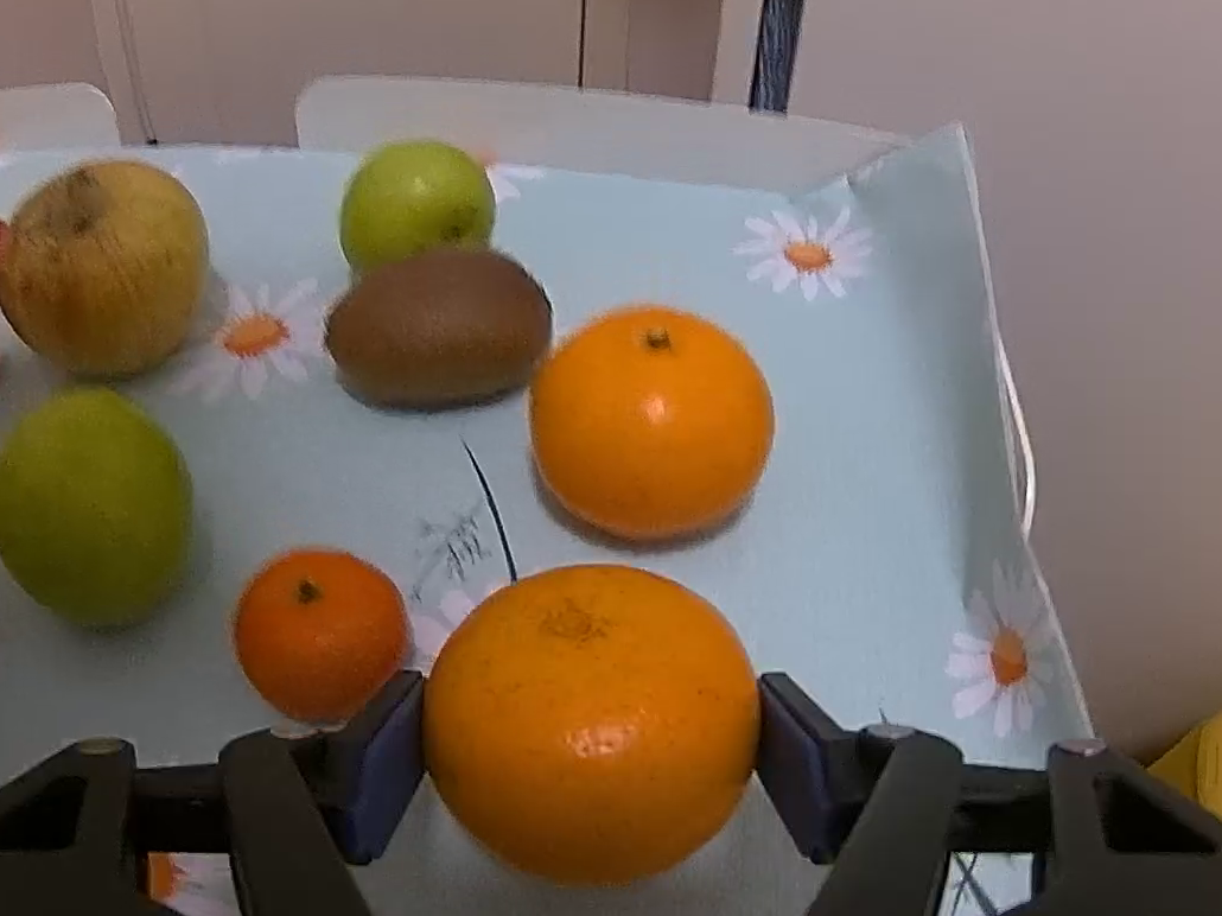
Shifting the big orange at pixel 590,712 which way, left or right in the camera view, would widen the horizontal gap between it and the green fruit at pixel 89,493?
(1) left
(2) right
(2) right
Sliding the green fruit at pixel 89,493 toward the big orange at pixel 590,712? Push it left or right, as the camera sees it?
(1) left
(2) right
(2) right
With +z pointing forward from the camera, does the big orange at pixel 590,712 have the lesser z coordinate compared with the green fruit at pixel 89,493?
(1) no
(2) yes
(2) yes
